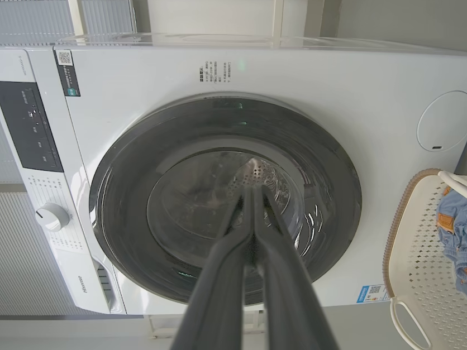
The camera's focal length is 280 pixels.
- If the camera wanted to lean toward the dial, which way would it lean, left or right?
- left
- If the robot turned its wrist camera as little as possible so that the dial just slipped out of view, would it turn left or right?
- right
